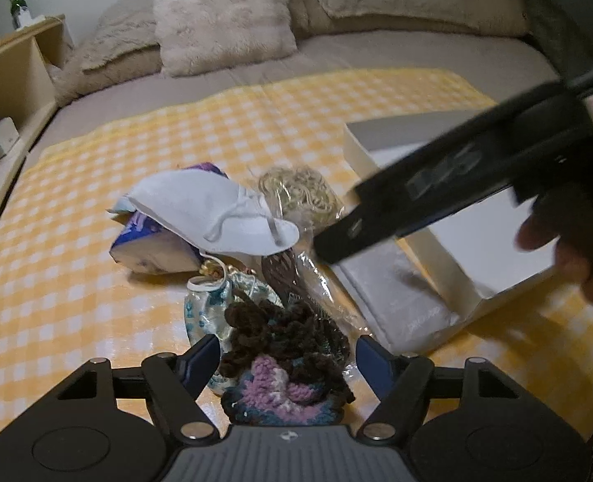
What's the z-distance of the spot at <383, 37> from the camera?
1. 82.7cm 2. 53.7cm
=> 1
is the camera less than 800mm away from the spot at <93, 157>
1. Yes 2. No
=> 1
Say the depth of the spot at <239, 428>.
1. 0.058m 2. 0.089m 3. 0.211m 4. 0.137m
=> 1
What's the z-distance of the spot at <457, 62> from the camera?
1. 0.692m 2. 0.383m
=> 1
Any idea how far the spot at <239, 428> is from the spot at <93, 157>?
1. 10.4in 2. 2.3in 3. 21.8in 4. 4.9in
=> 3
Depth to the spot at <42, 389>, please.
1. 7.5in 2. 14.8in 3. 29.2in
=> 1
